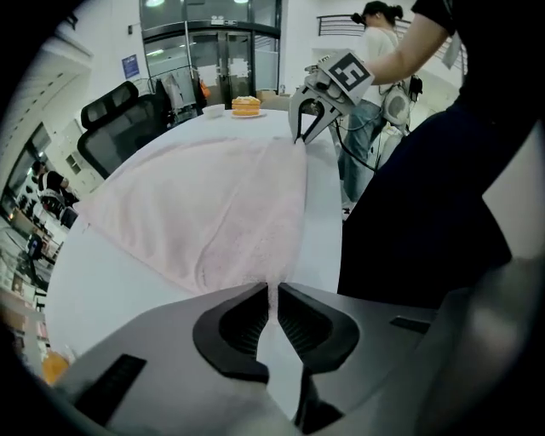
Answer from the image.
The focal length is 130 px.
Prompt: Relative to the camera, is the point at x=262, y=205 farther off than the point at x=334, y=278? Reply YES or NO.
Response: YES

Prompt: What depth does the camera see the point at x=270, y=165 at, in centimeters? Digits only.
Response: 21.6

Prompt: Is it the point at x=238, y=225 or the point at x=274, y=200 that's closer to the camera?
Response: point at x=238, y=225

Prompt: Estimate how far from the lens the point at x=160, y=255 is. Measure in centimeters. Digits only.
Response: 12.1

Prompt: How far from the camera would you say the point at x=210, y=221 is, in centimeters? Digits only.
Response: 14.9

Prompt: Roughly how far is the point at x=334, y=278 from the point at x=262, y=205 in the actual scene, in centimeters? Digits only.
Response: 11.9

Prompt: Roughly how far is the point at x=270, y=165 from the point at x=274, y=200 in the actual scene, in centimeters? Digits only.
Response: 8.2

